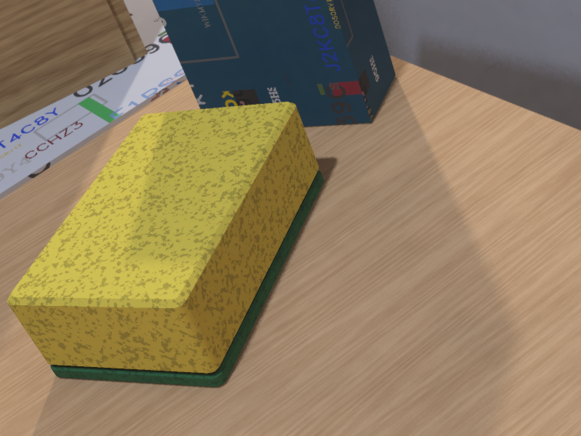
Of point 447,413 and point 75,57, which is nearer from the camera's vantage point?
point 447,413

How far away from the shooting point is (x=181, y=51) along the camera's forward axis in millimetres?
451

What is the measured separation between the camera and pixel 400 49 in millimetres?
1215

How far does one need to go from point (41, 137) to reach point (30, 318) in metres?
0.198

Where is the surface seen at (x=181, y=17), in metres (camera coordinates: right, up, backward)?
(-0.048, 0.088, -0.438)

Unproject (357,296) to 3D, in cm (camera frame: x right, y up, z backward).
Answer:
(2.4, -2.8, -35.4)

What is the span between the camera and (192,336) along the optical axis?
1.068ft

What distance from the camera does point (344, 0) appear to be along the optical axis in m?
0.415

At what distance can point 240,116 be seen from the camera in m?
0.397

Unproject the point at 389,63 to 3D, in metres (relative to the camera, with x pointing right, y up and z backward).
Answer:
(0.046, 0.071, -0.458)

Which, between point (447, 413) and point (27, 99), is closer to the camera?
point (447, 413)

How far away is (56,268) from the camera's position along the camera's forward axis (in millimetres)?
354

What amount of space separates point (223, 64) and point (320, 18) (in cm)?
5.7

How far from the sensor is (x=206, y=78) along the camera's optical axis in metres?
0.456

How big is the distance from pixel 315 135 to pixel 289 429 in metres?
0.168

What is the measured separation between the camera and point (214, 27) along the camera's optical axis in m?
0.435

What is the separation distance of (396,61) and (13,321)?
0.213 m

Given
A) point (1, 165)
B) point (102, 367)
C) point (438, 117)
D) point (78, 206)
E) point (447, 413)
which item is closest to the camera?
point (447, 413)

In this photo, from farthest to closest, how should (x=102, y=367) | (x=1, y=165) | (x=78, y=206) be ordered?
1. (x=1, y=165)
2. (x=78, y=206)
3. (x=102, y=367)

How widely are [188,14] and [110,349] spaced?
0.533 ft

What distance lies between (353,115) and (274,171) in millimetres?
78

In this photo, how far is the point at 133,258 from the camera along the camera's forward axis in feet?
1.126

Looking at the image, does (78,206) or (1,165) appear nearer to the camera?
(78,206)
